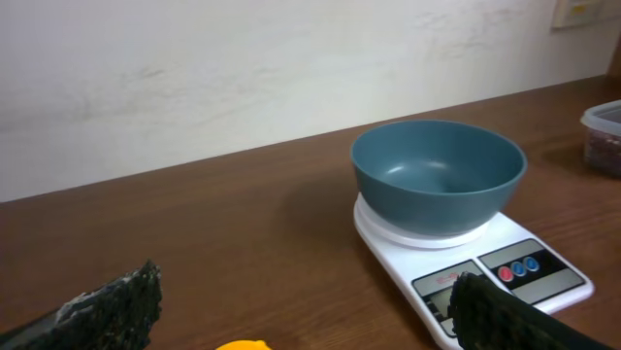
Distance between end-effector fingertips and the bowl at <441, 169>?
roughly 34.1 cm
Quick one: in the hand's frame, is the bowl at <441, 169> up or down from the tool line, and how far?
9.4 cm down
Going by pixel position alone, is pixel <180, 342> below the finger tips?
yes
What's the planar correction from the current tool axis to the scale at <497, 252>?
18.0 cm right, 12.7 cm down
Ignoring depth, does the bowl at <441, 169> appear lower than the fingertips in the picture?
no
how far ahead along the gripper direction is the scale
roughly 16.8 cm
